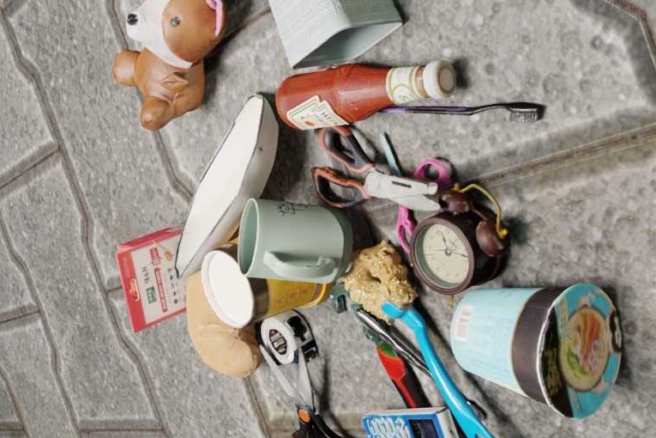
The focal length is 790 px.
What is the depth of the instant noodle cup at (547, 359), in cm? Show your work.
Opposite edges: (450, 341), (623, 343)
Actual size ≈ 15.2 cm
Apparent size = √((623 − 450)² + (343 − 341)²) = 173 px
Depth = focal length × actual size / apparent size = 790 × 15.2 / 173 = 69.4 cm
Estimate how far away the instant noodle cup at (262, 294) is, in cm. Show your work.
Opposite edges: (203, 259), (316, 304)
Actual size ≈ 14.0 cm
Apparent size = √((316 − 203)² + (304 − 259)²) = 122 px
Depth = focal length × actual size / apparent size = 790 × 14.0 / 122 = 90.7 cm
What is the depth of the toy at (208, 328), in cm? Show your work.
Opposite edges: (185, 287), (261, 363)
Actual size ≈ 13.8 cm
Apparent size = √((261 − 185)² + (363 − 287)²) = 107 px
Depth = focal length × actual size / apparent size = 790 × 13.8 / 107 = 101.9 cm
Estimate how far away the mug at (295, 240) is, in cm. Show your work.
Opposite edges: (238, 240), (353, 240)
Actual size ≈ 12.0 cm
Apparent size = 353 − 238 = 115 px
Depth = focal length × actual size / apparent size = 790 × 12.0 / 115 = 82.4 cm
